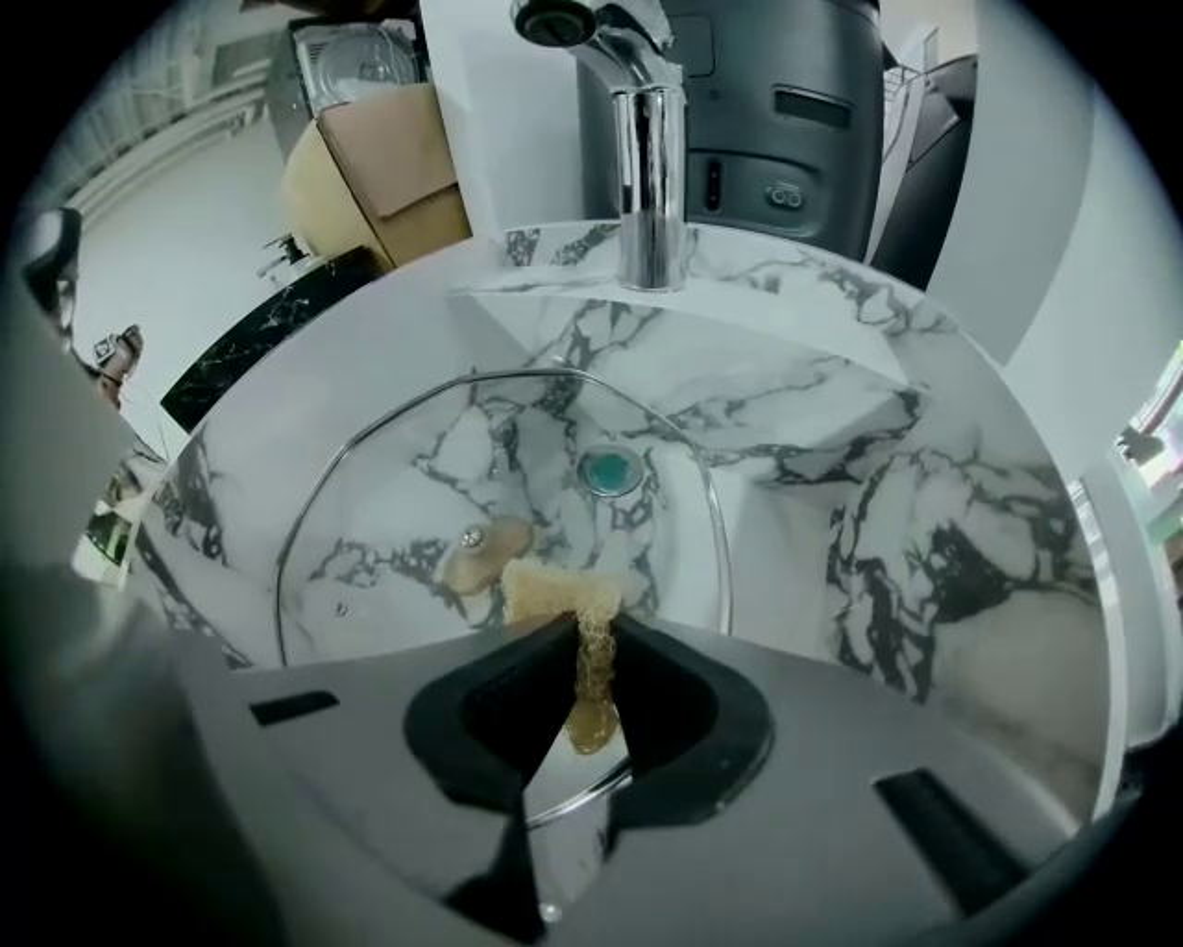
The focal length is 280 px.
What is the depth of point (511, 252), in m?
0.244
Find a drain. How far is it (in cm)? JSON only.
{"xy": [610, 472], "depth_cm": 24.1}
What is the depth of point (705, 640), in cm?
7.8
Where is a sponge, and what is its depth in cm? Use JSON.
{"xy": [549, 592], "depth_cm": 10.7}
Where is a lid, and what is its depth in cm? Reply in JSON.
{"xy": [387, 498], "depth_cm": 24.1}
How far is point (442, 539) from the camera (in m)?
0.212
